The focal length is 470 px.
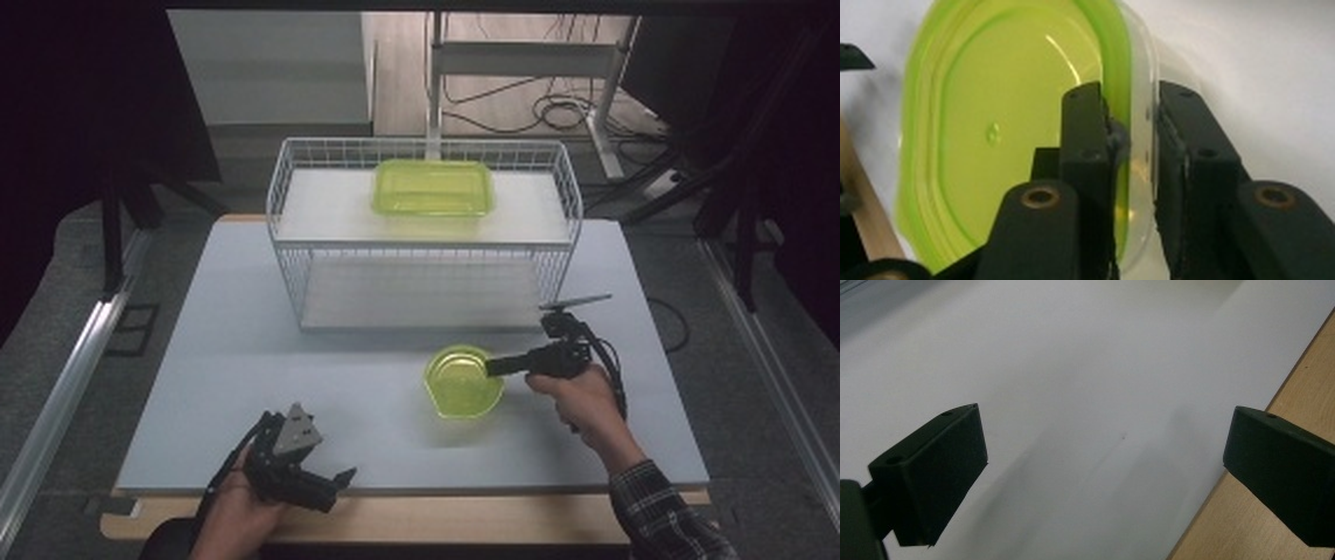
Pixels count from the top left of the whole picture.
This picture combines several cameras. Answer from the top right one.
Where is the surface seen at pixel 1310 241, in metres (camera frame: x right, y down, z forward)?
(0.029, 0.013, 0.062)

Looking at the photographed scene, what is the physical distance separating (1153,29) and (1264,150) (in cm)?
6.7

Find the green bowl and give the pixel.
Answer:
(996,118)

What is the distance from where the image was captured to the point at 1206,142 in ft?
0.27

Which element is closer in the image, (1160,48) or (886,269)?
(886,269)

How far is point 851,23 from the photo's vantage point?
0.44 metres

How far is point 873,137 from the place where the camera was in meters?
0.34

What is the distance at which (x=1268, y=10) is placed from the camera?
0.15m

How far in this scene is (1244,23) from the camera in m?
0.16

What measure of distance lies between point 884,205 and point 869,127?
0.07 metres

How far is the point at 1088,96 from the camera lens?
111 mm

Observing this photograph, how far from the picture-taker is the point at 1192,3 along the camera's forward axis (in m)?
0.17

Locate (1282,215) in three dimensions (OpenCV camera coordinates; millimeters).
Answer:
(27, 11, 68)

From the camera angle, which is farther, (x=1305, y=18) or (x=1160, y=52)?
(x=1160, y=52)

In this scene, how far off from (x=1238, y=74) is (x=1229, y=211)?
0.302ft

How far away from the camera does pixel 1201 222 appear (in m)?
0.08

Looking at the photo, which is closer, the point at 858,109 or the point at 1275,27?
the point at 1275,27

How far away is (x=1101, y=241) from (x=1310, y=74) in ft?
0.31
